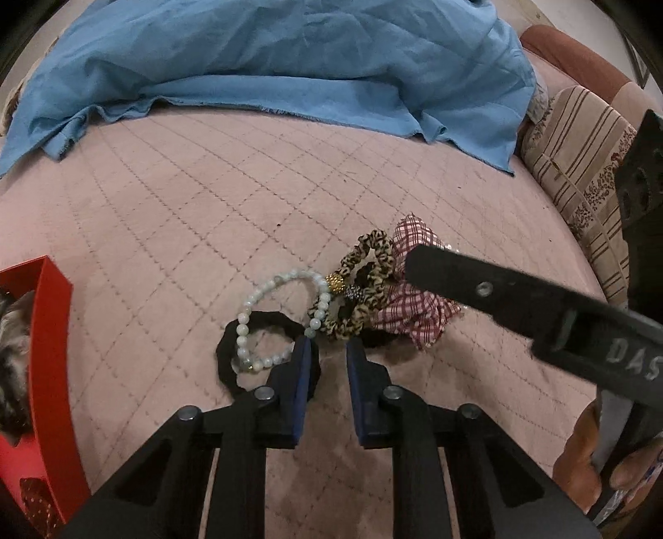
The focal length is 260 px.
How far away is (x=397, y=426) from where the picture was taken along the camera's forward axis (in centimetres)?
6.5

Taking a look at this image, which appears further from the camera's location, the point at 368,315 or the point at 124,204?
the point at 124,204

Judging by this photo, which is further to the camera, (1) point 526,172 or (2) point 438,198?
(1) point 526,172

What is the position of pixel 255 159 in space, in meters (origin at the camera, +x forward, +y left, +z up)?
(0.205, 0.066, 0.107)

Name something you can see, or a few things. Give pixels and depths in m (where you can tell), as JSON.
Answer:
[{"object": "pink quilted bed", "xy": [207, 231], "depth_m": 0.157}, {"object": "black hair tie", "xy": [232, 352]}]

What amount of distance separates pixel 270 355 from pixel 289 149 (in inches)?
7.54

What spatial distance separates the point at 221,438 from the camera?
0.205 ft

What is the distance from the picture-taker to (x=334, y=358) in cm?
14.0

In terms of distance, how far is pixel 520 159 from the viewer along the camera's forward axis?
0.510 m

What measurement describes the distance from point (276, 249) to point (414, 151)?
24.5 centimetres

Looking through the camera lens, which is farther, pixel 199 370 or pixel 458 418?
pixel 199 370

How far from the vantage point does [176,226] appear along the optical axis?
0.152 meters

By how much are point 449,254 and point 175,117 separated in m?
0.323

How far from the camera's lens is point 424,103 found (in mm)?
336

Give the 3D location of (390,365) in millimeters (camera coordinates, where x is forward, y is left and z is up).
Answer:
(146, -37, -52)

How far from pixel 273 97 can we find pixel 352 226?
223 millimetres

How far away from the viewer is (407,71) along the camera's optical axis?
0.268 meters

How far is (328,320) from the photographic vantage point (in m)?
0.143
